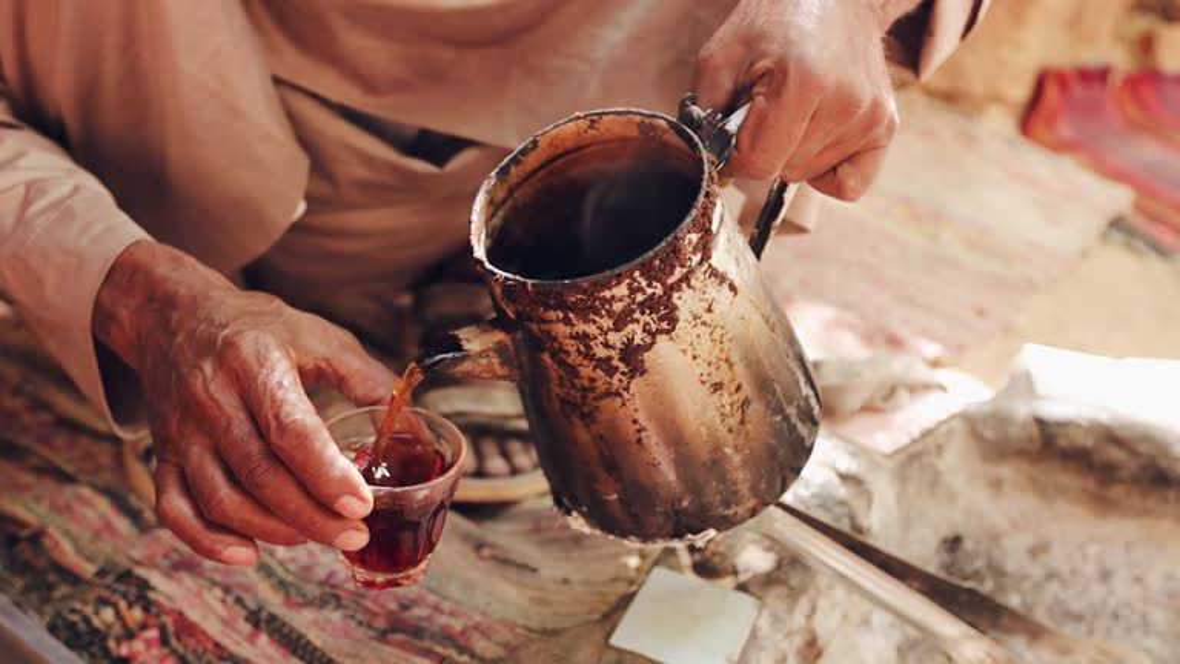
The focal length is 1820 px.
Input: From where this photo was taken, how far away is the small glass cup located at (400,504), in cm? No need to be exact.
Output: 68 cm
Input: The metal teapot located at (638,325) is how far from the camera, in cm? No need to be exact.
Output: 61 cm
Input: I'd like to know the distance between the metal teapot located at (638,325) and the small glass cup located at (400,504). I need it in cm. No need to be exact.
Output: 13 cm
